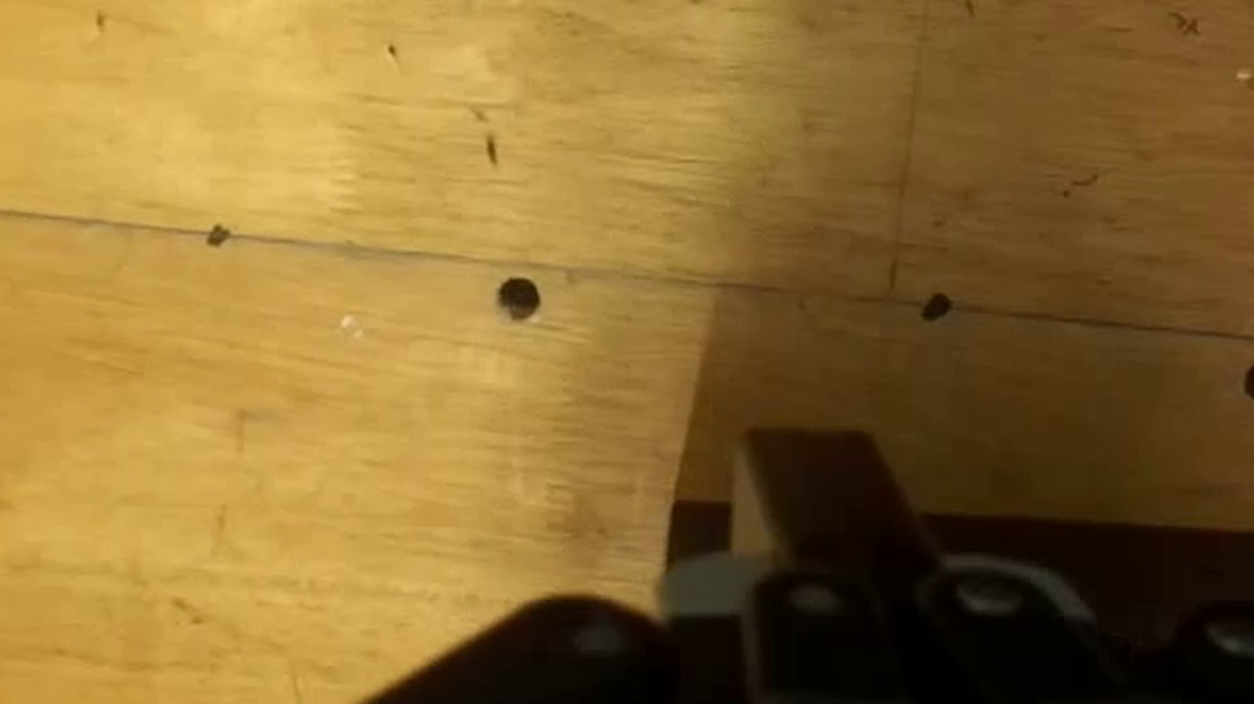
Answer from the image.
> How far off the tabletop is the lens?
13.1 inches
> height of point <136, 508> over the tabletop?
0.0 inches
